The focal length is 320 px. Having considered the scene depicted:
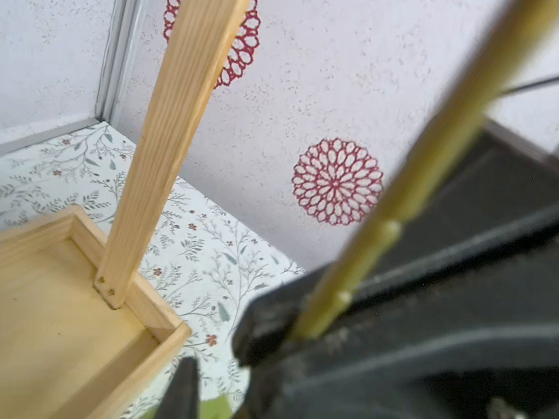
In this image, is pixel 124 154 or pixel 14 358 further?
pixel 124 154

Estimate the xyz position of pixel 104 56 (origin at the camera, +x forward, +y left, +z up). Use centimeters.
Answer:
(61.6, 37.5, 30.9)

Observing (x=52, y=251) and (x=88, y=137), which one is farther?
(x=88, y=137)

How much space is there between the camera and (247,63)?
58.6 cm

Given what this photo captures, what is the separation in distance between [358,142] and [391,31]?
171mm

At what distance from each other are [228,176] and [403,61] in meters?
0.386

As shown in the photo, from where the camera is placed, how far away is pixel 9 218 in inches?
15.45

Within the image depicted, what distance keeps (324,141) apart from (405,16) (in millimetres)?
216

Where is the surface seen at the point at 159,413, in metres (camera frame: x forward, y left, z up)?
(0.070, 0.027, -0.043)

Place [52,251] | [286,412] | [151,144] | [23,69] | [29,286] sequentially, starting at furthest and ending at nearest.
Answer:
[23,69], [52,251], [29,286], [151,144], [286,412]

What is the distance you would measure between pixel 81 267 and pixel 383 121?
0.523m

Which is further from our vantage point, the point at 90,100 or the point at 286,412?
the point at 90,100

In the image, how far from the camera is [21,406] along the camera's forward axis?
0.928 feet

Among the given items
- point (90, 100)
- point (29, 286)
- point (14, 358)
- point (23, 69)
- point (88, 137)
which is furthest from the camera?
point (90, 100)

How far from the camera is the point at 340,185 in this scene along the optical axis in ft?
2.096

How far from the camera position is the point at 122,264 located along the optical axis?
359 mm

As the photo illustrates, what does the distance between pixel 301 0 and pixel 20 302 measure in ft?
1.912

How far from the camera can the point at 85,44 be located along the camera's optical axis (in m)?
0.552

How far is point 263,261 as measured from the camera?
60.7 centimetres

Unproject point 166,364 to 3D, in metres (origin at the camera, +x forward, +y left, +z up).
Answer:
(0.351, 0.129, -0.163)

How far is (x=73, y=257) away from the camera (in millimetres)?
408

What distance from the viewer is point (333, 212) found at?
2.188 feet

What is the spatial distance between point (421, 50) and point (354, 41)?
0.099m
